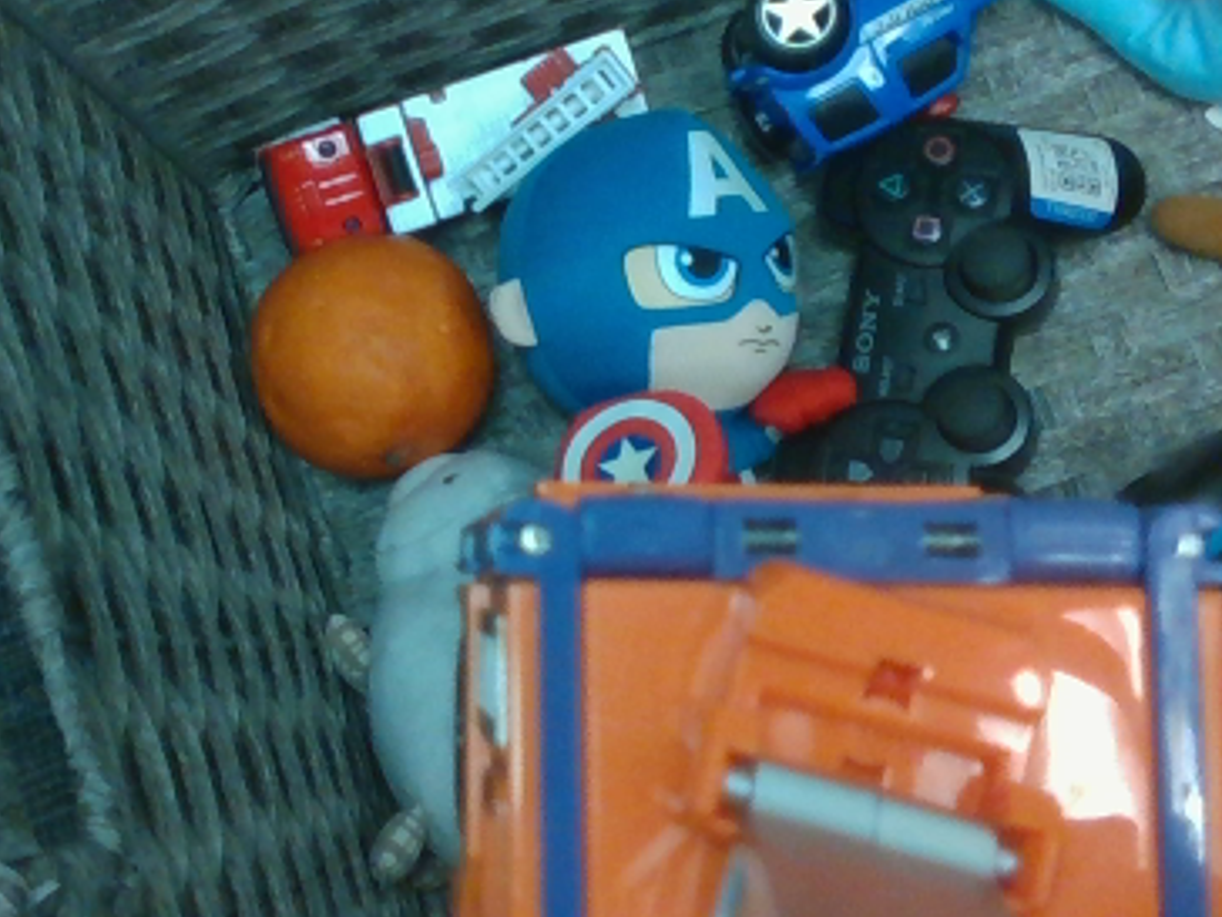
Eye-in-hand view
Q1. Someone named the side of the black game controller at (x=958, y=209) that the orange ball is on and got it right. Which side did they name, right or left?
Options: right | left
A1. left

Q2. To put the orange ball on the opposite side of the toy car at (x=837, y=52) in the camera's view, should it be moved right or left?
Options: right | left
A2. right

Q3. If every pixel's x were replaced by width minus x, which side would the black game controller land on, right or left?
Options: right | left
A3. left

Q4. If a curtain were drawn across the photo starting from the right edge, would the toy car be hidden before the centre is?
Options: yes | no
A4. yes

